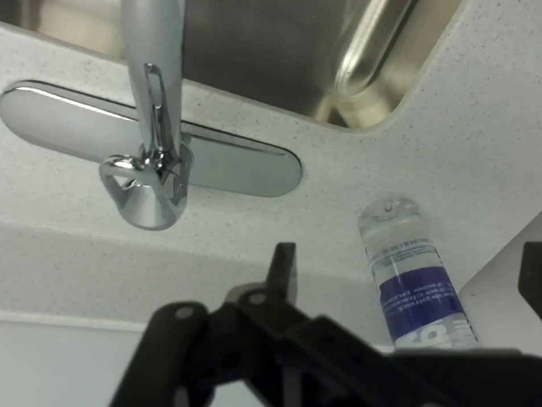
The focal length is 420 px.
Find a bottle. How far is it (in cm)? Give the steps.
Location: (426, 319)
Edge pixels: (379, 294), (443, 266)
Apparent size = √((443 - 379)² + (294 - 266)²) = 70 px
Real size ≈ 7.0 cm
Distance = focal length · real size / apparent size = 420 · 7.0 / 70 = 42.0 cm
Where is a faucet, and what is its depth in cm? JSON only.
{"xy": [152, 172], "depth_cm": 22.7}
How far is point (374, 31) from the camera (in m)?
0.474
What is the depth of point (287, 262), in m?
0.137
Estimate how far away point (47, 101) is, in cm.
33.1
